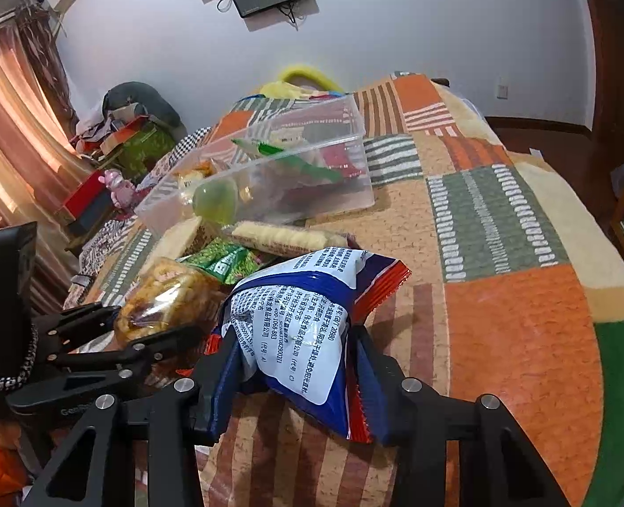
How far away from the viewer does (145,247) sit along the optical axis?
1.192ft

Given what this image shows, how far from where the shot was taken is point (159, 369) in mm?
150

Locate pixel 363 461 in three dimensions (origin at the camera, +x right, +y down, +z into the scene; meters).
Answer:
(0.026, 0.099, 0.102)

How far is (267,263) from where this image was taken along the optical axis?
0.723 feet

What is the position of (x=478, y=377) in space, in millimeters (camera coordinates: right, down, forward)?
(84, 60, 107)

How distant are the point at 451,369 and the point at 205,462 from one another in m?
0.142

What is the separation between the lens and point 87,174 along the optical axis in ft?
4.447

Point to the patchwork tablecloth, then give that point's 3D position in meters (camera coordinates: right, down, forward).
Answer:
[515,310], at (0.118, 0.031, 0.124)

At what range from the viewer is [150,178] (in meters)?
1.154

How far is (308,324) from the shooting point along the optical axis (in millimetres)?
94

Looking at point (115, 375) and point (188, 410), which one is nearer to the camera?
point (188, 410)

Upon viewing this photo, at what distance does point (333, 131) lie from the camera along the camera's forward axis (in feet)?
1.119

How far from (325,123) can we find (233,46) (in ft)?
4.787

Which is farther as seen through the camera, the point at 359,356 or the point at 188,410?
the point at 359,356

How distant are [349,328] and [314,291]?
2.2cm

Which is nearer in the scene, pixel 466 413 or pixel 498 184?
pixel 466 413

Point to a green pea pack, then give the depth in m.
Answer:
[223, 263], 0.206 m

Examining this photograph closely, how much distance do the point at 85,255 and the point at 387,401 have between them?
108.1 centimetres

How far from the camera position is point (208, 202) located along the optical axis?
25.1 cm
